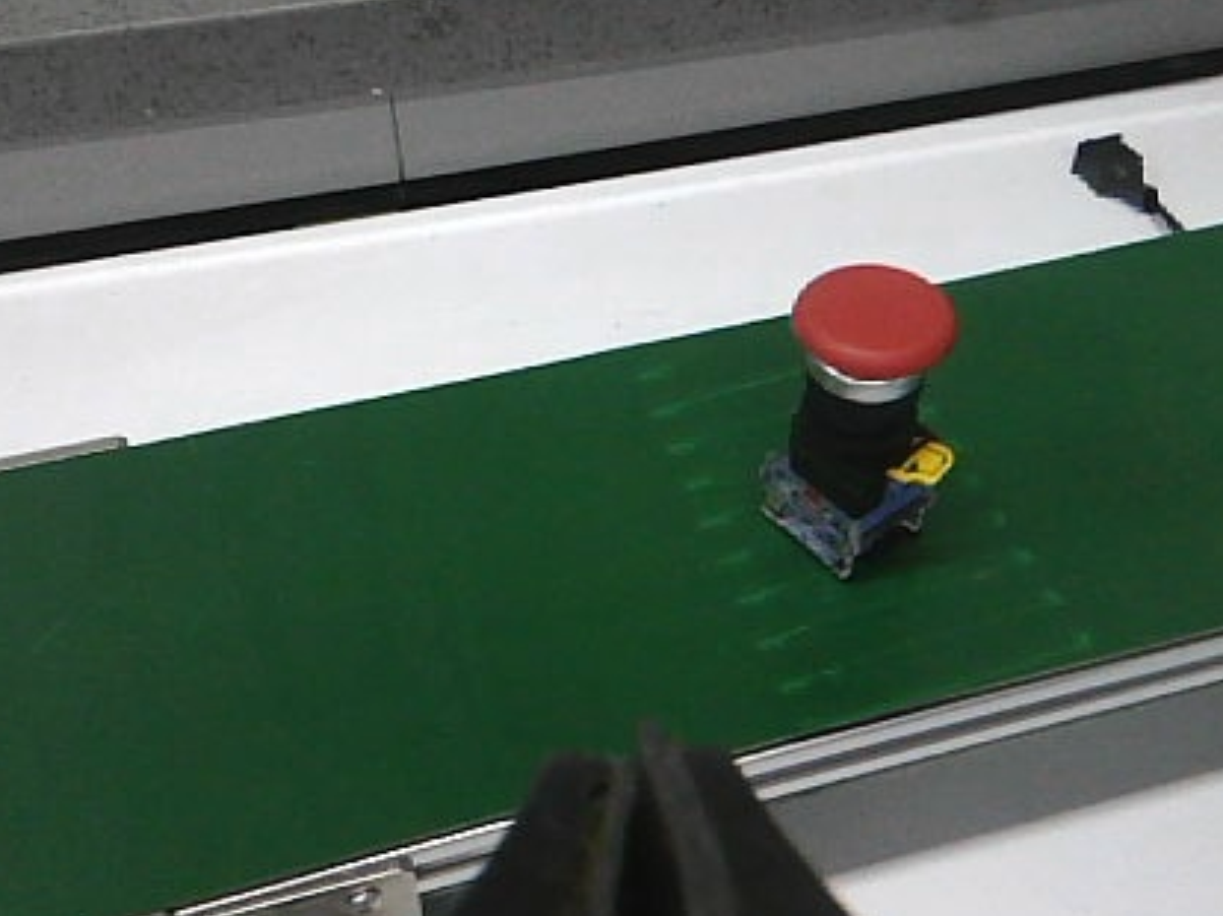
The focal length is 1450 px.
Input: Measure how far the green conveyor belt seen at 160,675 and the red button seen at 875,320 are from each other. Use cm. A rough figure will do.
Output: About 19 cm.
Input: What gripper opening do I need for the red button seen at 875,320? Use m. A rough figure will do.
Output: 0.04 m, roughly.
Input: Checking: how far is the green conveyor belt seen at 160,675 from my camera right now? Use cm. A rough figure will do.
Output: I'd say 36 cm.
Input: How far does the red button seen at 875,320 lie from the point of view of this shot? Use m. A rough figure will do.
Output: About 0.32 m from the camera.
